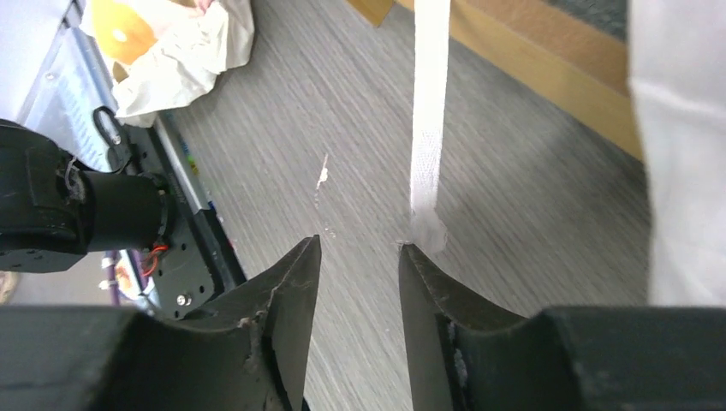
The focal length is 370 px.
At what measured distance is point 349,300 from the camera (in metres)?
0.232

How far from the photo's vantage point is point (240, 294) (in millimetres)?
89

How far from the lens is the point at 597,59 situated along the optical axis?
83 millimetres

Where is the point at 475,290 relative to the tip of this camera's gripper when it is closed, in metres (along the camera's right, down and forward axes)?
(0.061, 0.027, 0.044)

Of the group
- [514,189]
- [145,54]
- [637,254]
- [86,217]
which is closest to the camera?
[637,254]

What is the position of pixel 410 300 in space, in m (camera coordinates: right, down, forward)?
(0.014, 0.028, 0.112)

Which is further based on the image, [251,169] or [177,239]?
[177,239]

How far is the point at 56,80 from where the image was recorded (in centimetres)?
44.7

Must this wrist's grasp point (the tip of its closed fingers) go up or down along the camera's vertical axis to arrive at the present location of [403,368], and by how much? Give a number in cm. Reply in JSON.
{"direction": "down", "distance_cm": 7.6}

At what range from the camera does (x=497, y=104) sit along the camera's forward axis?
189 millimetres

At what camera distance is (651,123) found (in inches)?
3.11

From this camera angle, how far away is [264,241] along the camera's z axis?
0.270 metres

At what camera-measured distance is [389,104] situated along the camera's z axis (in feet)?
0.725

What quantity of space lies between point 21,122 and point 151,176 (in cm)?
34.3

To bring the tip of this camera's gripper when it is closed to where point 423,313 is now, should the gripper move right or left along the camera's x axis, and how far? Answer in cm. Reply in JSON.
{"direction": "right", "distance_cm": 1.7}

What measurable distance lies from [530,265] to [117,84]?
1.162 ft

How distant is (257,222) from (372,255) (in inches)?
3.94

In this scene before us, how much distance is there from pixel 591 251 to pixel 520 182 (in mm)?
44

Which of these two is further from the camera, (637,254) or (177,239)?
(177,239)

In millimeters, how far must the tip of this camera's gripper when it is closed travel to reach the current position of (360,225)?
80

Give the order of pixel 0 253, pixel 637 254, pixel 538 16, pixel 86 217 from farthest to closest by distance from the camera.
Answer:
pixel 86 217 → pixel 0 253 → pixel 637 254 → pixel 538 16

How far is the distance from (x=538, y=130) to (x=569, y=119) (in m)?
0.014

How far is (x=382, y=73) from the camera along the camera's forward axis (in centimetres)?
22.4

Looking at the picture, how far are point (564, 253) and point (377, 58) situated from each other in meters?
0.151

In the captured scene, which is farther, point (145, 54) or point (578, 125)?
point (145, 54)

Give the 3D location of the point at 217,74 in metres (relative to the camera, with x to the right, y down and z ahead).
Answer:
(-0.120, -0.107, 0.300)

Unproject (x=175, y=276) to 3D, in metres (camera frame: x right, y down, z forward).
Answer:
(-0.157, 0.057, 0.304)
